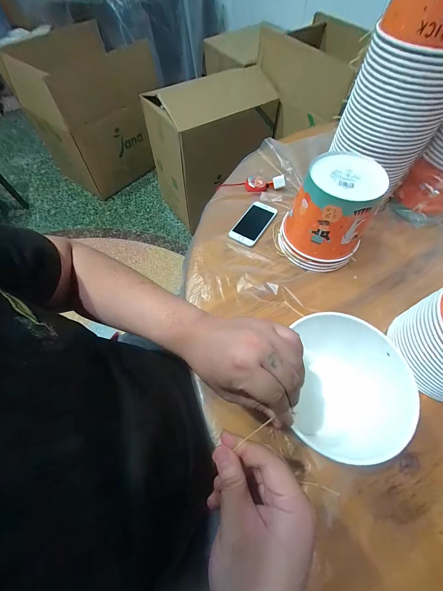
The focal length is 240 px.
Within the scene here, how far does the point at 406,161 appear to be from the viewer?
478 millimetres

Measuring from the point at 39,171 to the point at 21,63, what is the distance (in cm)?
87.5

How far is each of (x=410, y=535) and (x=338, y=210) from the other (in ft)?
1.511

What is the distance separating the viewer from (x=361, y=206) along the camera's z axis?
38.6 centimetres

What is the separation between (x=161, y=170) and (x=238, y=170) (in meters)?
0.999

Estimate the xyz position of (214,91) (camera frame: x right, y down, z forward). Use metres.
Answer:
(-0.032, -0.948, 1.135)

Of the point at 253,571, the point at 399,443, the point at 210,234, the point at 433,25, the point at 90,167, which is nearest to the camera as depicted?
the point at 253,571

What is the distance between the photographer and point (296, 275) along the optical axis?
0.513 meters

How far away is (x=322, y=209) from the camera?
40.7cm

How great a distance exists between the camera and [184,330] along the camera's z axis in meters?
0.290

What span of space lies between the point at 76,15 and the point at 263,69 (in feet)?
3.909

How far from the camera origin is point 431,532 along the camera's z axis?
319mm

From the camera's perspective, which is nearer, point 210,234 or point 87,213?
point 210,234

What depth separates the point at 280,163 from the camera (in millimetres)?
682

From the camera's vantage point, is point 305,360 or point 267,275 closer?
point 305,360

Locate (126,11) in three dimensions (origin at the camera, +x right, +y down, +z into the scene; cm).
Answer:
(-52.8, -157.6, 135.5)

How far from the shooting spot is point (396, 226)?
1.901ft

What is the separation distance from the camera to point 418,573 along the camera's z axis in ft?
0.985

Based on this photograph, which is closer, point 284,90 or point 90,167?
point 284,90

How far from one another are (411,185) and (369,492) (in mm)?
603

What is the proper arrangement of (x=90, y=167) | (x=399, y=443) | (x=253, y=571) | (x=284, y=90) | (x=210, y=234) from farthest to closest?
(x=90, y=167) > (x=284, y=90) > (x=210, y=234) > (x=399, y=443) > (x=253, y=571)

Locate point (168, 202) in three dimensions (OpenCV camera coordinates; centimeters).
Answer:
(-37.8, -65.4, 172.4)

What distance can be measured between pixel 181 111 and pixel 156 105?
12.9 cm
